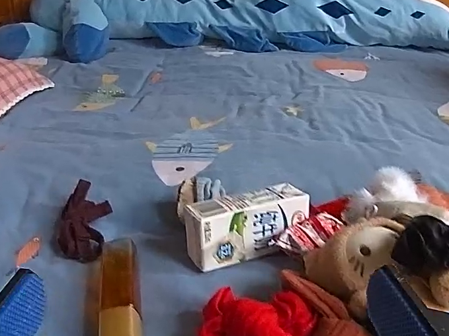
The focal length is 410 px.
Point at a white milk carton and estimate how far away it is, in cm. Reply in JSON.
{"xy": [247, 226], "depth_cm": 35.1}
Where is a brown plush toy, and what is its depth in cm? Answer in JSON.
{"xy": [371, 253], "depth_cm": 27.5}
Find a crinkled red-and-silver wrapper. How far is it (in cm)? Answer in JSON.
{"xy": [305, 233], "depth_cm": 35.1}
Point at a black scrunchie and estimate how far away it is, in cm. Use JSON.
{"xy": [438, 243], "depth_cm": 23.3}
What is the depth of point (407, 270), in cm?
25.2
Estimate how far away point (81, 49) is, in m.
1.014
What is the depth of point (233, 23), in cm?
106.9
